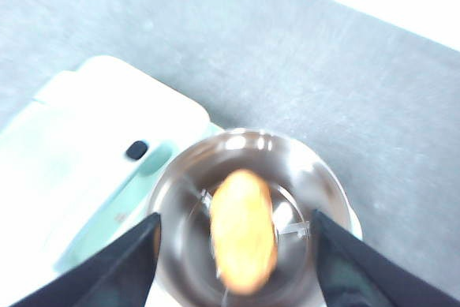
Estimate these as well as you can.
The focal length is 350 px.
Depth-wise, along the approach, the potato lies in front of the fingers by 4.6 in.
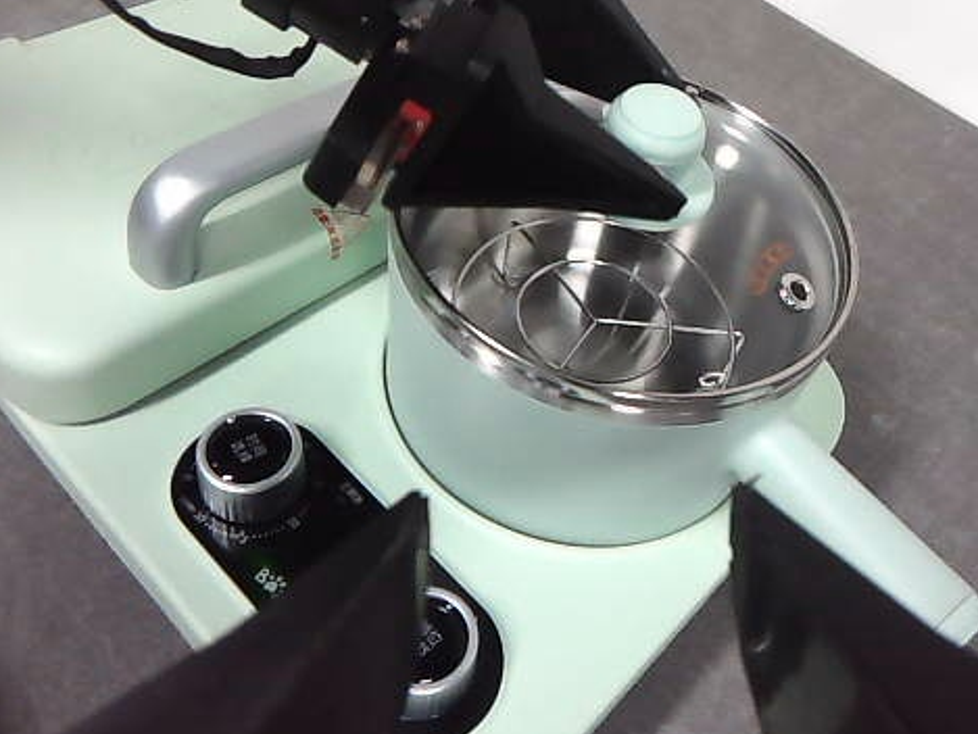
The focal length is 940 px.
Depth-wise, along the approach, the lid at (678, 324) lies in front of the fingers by 9.1 in.
